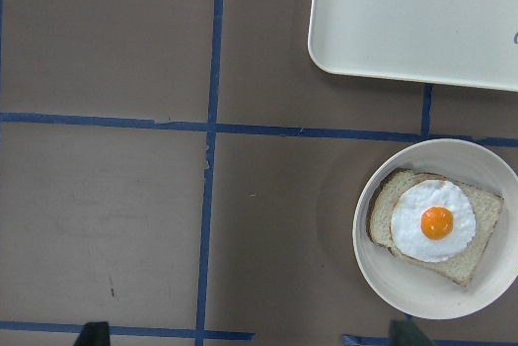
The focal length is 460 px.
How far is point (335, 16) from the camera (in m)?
0.505
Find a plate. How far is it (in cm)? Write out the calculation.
Position in the image: (420, 293)
Edge pixels: (437, 139), (437, 318)
Size in the image = 318 - 139 = 179 px
Real size ~ 20.0 cm
Depth = focal length * real size / size in the image = 460 * 20.0 / 179 = 51.4 cm
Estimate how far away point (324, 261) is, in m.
0.527
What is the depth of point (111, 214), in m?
0.519
